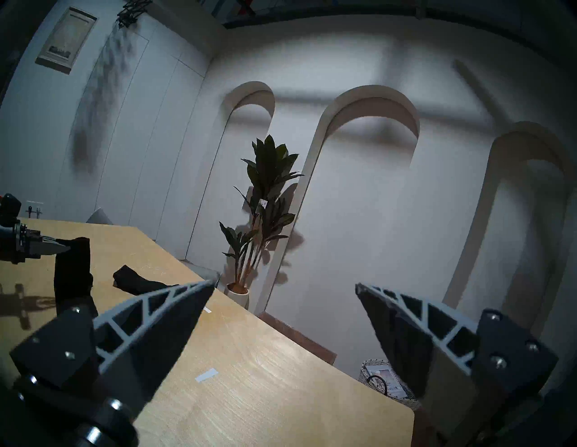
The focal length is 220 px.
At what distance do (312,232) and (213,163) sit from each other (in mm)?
1534

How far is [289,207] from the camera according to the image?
1.891 meters

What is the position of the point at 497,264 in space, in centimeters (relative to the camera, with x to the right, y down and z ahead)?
(149.5, 29.3, 128.9)

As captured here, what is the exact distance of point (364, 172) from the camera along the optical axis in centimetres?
180.2

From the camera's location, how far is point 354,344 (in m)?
1.558

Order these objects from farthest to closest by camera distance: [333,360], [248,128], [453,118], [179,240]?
[179,240]
[248,128]
[333,360]
[453,118]

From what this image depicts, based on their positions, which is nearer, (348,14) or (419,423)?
(419,423)

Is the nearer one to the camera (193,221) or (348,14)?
(348,14)

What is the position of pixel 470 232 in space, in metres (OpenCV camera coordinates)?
(1.329, 0.073, 1.409)

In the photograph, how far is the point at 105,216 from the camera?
206.6 centimetres

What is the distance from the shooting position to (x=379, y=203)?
1.723 m

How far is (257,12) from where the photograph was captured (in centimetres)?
232.8

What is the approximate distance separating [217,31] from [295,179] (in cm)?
232.6

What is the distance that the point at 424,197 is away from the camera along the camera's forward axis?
1.411 metres

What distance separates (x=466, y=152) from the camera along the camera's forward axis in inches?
51.08

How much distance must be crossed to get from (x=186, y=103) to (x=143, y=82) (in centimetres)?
57.5

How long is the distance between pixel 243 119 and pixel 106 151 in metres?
1.487

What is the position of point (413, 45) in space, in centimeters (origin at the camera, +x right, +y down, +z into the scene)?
(104.8, -144.3, 148.5)

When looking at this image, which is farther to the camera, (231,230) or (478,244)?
(231,230)

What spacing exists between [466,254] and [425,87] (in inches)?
49.74

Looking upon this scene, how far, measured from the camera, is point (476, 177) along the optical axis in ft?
4.129

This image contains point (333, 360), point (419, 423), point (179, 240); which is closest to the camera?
point (419, 423)

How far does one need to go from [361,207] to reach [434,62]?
4.236 feet
